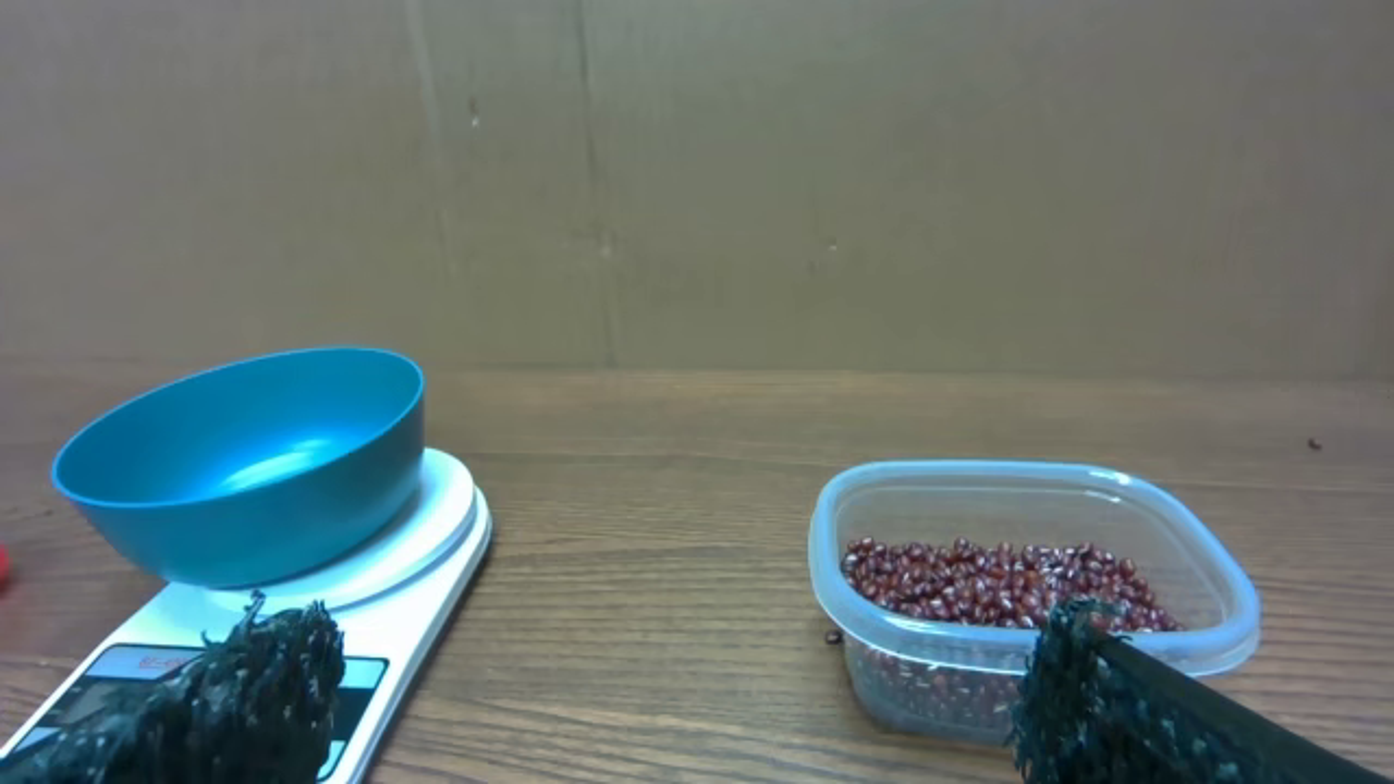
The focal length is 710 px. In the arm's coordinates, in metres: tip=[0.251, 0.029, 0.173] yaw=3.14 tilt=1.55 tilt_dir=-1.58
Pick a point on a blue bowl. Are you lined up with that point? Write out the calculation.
Blue bowl: at (308, 432)
Spot straight below the gripper: below the picture
Error right in the picture ≈ -0.245 m
Error up in the picture ≈ 0.312 m
Picture right, in the arm's axes = (cos(yaw), sin(yaw)) = (cos(3.14), sin(3.14)) = (-1.000, 0.002)
Picture up, in the arm's axes = (-sin(yaw), cos(yaw)) = (-0.002, -1.000)
Move = error right × picture right + error up × picture up = -0.245 × (-1.000, 0.002) + 0.312 × (-0.002, -1.000) = (0.244, -0.312) m
Target = tip + move = (0.251, 0.029) + (0.244, -0.312) = (0.495, -0.283) m
Distance to move = √(0.244² + (-0.312)²) = 0.396 m
Lined up (within 0.02 m)? 0.396 ≥ 0.02, so no
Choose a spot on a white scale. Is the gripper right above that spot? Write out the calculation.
White scale: at (388, 589)
Spot straight below the gripper: below the picture
Error right in the picture ≈ -0.156 m
Error up in the picture ≈ 0.199 m
Picture right, in the arm's axes = (cos(yaw), sin(yaw)) = (cos(3.14), sin(3.14)) = (-1.000, 0.002)
Picture up, in the arm's axes = (-sin(yaw), cos(yaw)) = (-0.002, -1.000)
Move = error right × picture right + error up × picture up = -0.156 × (-1.000, 0.002) + 0.199 × (-0.002, -1.000) = (0.156, -0.199) m
Target = tip + move = (0.251, 0.029) + (0.156, -0.199) = (0.407, -0.170) m
Distance to move = √(0.156² + (-0.199)²) = 0.253 m
Lined up (within 0.02 m)? 0.253 ≥ 0.02, so no
